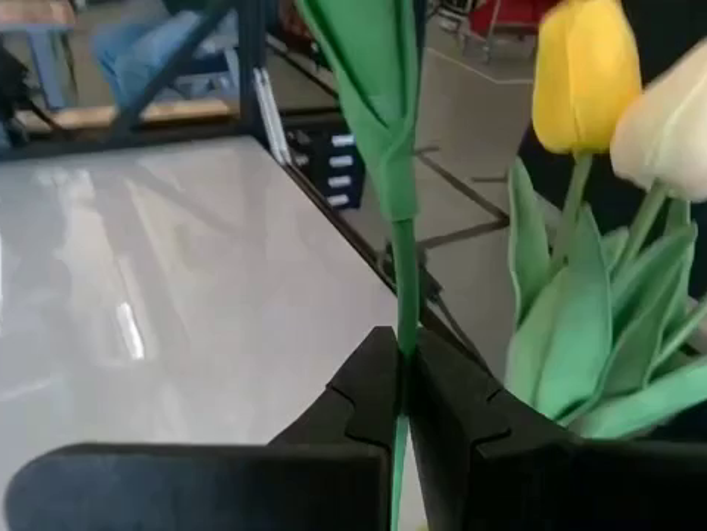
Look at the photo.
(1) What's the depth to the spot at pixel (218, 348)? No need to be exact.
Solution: 44 cm
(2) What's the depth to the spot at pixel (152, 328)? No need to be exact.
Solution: 45 cm
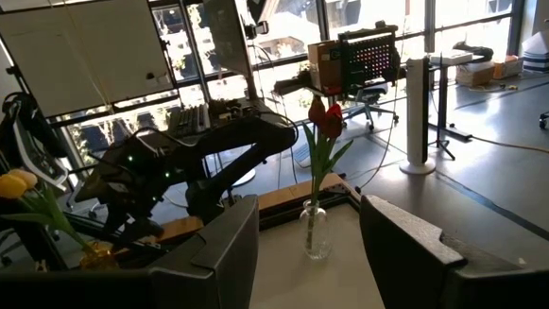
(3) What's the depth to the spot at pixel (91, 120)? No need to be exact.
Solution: 318 cm
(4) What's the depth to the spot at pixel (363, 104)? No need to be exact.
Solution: 362 cm
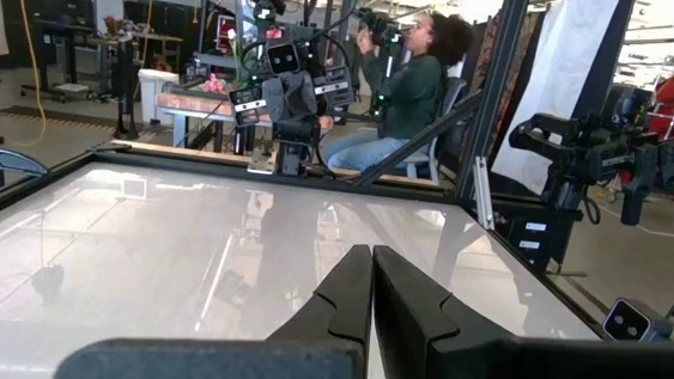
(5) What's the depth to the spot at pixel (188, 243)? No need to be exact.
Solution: 49 cm
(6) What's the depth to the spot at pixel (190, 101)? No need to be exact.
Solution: 170 cm
